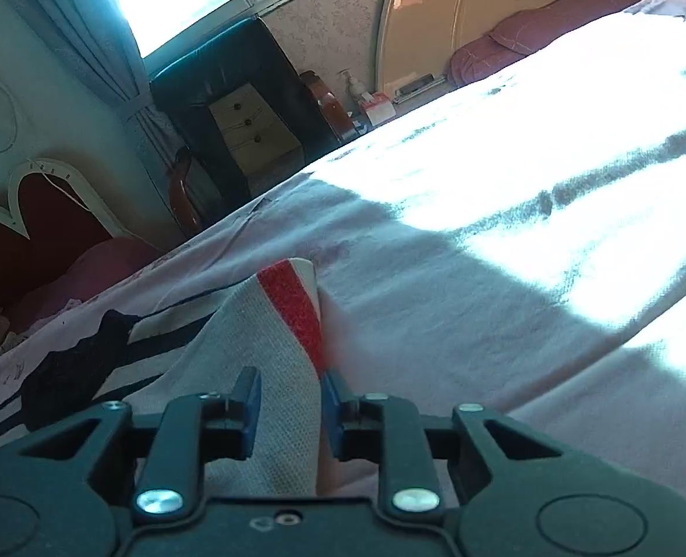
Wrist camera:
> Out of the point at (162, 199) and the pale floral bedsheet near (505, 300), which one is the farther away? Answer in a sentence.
As for the point at (162, 199) and the pale floral bedsheet near (505, 300), the farther away is the point at (162, 199).
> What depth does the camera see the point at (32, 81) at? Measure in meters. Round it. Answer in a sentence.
The camera sees the point at (32, 81) at a depth of 1.19 m.
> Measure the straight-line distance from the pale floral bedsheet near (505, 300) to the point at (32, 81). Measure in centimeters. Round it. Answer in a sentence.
A string stretched from the pale floral bedsheet near (505, 300) to the point at (32, 81) would measure 174 cm.
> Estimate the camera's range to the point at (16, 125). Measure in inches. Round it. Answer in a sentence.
From the lens, the point at (16, 125) is about 49 in away.
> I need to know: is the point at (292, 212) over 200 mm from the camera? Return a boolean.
True
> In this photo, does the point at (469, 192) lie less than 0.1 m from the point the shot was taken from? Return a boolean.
False
